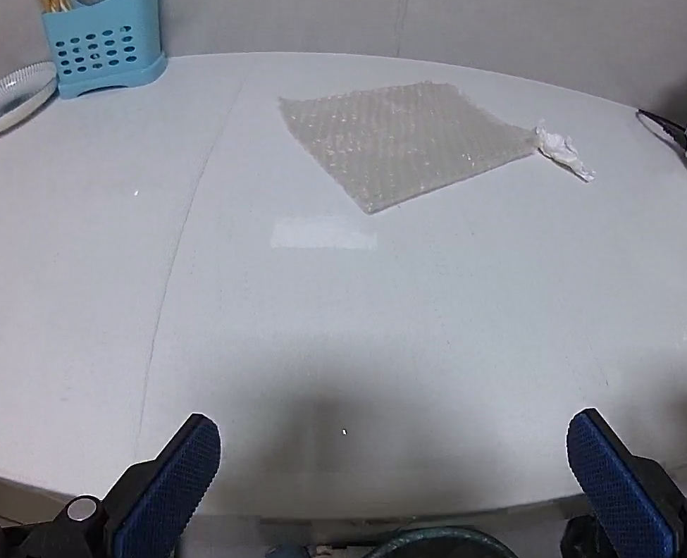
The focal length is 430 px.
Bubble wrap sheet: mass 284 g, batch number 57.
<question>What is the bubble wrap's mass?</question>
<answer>The bubble wrap's mass is 284 g.</answer>
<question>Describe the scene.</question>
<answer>A white table with a curved edge holds a sheet of bubble wrap with a crumpled white tissue beside it. A light blue perforated holder and part of a pale dish sit at the upper left, and a dark object pokes in at the right. Two gripper fingers with blue pads reach in from the bottom corners.</answer>
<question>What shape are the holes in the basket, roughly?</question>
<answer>Oval</answer>
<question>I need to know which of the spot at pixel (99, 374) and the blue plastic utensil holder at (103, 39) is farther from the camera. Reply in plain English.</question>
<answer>Seen from the camera, of the spot at pixel (99, 374) and the blue plastic utensil holder at (103, 39) the further one is the blue plastic utensil holder at (103, 39).</answer>
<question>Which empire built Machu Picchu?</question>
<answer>Machu Picchu was built by the Inca Empire.</answer>
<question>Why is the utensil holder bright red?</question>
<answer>The utensil holder is actually light blue, not red.</answer>
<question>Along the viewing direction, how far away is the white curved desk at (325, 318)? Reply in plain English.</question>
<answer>Along the camera's viewing axis, the white curved desk at (325, 318) is 0.283 m out.</answer>
